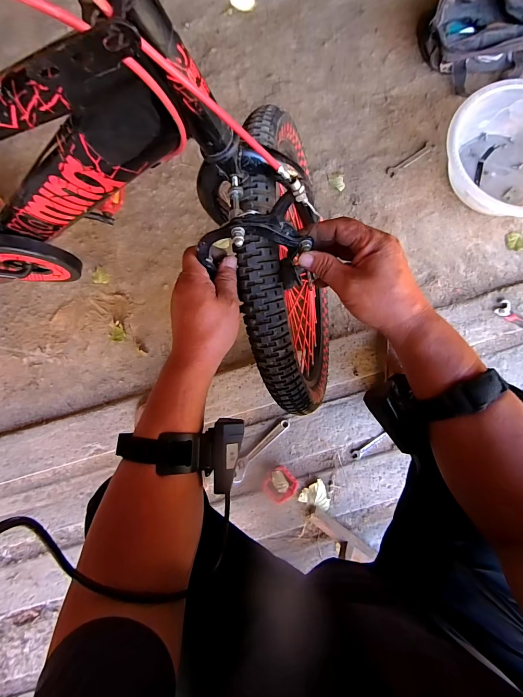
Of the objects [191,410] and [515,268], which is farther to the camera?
[515,268]

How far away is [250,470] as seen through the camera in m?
0.78

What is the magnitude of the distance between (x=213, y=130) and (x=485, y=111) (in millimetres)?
893

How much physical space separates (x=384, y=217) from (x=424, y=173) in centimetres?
16.5

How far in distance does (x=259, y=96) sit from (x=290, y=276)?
0.81 m

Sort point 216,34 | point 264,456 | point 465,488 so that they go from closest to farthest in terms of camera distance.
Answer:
point 465,488 < point 264,456 < point 216,34

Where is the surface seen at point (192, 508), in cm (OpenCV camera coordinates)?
(-6.4, 14.9, 29.7)

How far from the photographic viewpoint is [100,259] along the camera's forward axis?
0.85m

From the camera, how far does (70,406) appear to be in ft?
2.70

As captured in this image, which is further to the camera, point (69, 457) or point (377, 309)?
point (69, 457)

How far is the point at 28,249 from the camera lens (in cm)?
51.3

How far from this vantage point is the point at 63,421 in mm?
804

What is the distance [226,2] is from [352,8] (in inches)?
13.83

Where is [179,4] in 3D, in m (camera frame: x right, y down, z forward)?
(-0.225, -0.946, 0.878)

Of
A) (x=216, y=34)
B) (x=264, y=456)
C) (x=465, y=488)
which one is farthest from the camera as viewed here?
(x=216, y=34)

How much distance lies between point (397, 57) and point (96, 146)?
1.01 meters

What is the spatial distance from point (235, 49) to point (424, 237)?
0.74m

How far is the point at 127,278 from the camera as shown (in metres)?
0.85

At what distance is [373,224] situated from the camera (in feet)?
2.82

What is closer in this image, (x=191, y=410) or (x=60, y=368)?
(x=191, y=410)

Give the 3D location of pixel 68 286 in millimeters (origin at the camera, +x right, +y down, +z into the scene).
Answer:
(-508, -162, 839)

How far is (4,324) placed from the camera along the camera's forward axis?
84.0 cm

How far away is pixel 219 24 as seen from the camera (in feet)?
2.91
